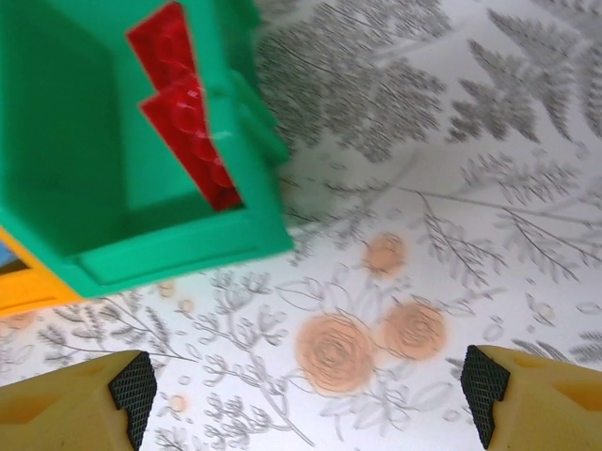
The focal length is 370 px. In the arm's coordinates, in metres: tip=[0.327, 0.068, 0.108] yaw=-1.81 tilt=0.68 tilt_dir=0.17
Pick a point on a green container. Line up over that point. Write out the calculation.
Green container: at (142, 236)
Where the gripper would land: (365, 328)
Offset right in the image: about -0.095 m
Offset up in the image: about 0.045 m
Image right, in the arm's axes = (cos(yaw), sin(yaw)) = (cos(-1.81), sin(-1.81)) = (-0.237, -0.972)
Image up, in the arm's axes = (-sin(yaw), cos(yaw)) = (0.972, -0.237)
Move = offset right * image right + offset up * image up = -0.095 * (-0.237, -0.972) + 0.045 * (0.972, -0.237) = (0.066, 0.082) m
Goal = tip + move = (0.327, 0.068) + (0.066, 0.082) = (0.393, 0.150) m
Length of the move = sqrt(0.066^2 + 0.082^2) = 0.105 m
Lined up to begin with (within 0.02 m)? 0.105 >= 0.02, so no
